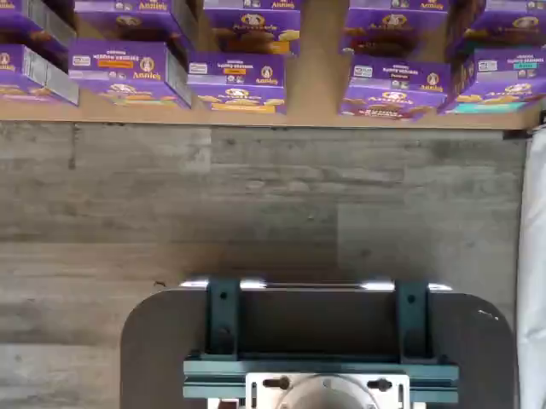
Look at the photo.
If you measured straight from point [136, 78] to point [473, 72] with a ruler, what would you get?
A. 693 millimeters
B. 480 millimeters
B

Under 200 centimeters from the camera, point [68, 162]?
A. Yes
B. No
A

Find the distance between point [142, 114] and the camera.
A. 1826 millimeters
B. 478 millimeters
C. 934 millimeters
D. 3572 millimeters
C

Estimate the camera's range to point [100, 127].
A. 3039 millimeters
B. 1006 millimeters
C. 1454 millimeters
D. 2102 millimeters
B

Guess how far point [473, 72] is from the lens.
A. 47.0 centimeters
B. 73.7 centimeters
B

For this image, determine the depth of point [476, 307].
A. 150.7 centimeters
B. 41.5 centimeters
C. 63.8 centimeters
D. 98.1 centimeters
C

